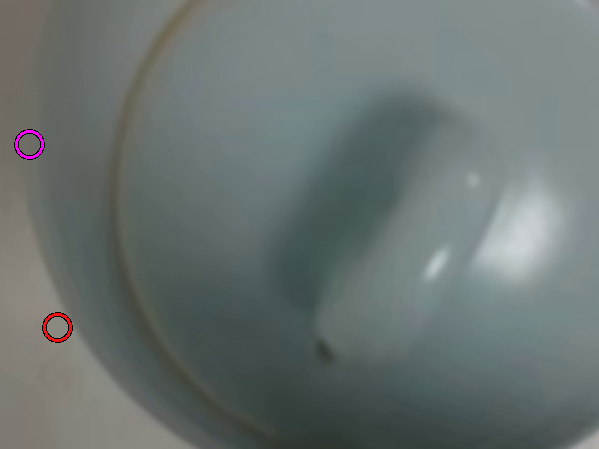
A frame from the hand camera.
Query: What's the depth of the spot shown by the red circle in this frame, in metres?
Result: Depth: 0.226 metres.
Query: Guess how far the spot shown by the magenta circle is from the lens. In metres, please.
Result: The spot shown by the magenta circle sits about 0.210 metres away.
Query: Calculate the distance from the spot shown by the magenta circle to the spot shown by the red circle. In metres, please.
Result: Best guess: 0.043 metres.
